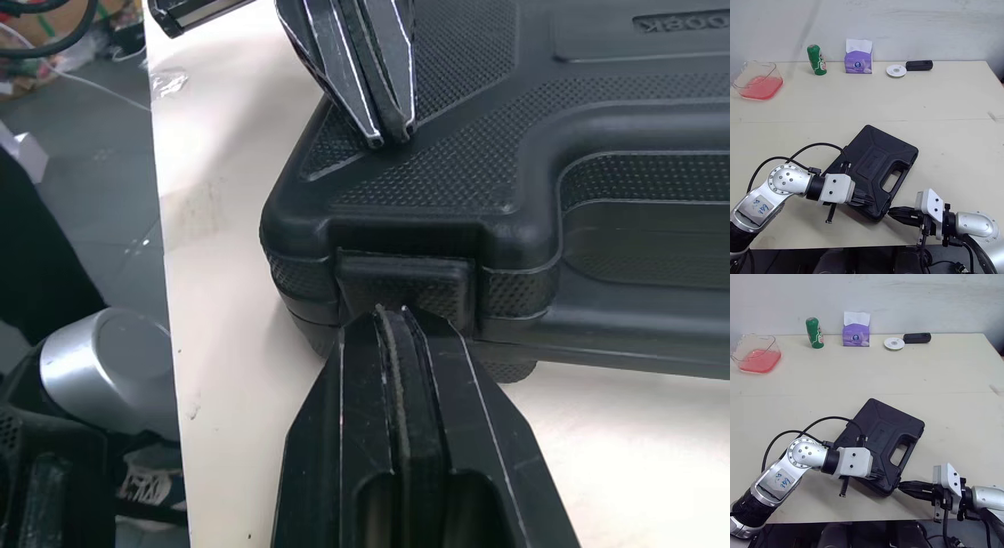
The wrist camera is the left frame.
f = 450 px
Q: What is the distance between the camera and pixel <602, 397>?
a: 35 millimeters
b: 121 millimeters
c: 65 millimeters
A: b
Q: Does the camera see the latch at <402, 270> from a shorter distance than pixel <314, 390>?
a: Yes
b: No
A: b
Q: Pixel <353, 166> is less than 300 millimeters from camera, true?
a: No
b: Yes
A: b
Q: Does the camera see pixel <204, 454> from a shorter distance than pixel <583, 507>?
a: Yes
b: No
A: b
